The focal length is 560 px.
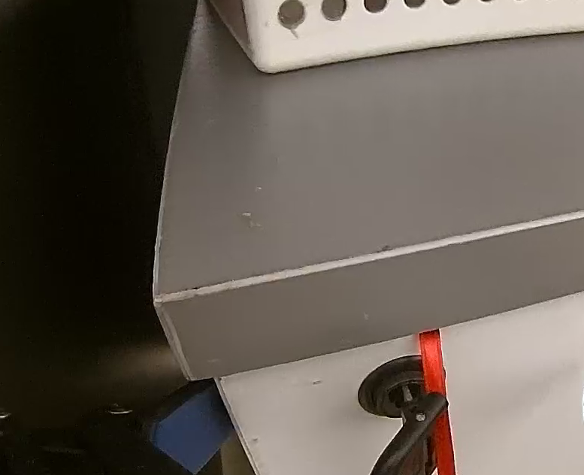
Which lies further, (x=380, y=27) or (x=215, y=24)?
(x=215, y=24)

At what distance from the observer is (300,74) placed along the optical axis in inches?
7.63

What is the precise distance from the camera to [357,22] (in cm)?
18.8

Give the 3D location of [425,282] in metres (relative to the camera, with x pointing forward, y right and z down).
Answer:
(0.115, 0.028, 0.009)

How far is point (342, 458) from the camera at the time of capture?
143mm

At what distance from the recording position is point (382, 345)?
12.3 centimetres

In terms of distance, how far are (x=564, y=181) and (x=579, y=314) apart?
36 millimetres

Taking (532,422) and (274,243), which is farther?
(532,422)

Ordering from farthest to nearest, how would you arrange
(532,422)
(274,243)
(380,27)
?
1. (380,27)
2. (532,422)
3. (274,243)

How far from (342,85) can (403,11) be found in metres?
0.04

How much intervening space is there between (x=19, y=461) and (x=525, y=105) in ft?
0.52

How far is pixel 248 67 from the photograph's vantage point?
0.21 meters

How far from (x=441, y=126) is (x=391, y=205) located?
0.04 metres

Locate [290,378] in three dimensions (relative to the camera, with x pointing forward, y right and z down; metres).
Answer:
(0.124, -0.001, 0.031)

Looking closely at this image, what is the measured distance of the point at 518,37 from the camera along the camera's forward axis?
0.21 m

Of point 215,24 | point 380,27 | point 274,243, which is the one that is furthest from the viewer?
point 215,24

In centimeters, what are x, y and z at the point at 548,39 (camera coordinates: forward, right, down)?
(20.5, 10.3, -8.4)

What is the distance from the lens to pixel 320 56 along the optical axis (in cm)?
19.3

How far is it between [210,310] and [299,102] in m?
0.09

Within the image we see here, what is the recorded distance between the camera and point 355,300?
0.376 feet

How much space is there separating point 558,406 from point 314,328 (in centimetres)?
8.7

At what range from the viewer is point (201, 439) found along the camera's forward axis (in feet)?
0.39

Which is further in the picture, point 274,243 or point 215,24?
point 215,24
